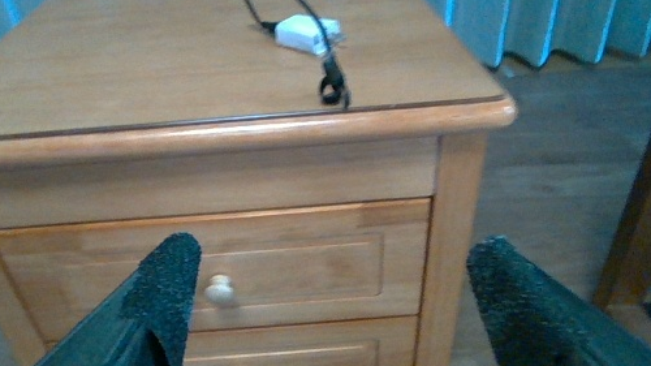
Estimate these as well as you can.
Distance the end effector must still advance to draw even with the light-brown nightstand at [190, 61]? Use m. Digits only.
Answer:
0.357
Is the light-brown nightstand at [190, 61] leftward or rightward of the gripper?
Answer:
left
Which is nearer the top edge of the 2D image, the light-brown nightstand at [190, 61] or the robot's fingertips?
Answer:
The light-brown nightstand at [190, 61].
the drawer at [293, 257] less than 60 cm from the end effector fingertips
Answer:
Yes.
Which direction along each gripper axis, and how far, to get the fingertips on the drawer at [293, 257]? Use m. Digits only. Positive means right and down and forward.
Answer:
0.002, 0.251, 0.261
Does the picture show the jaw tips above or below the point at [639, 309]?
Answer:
Above.
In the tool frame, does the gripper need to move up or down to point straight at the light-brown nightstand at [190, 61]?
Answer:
down
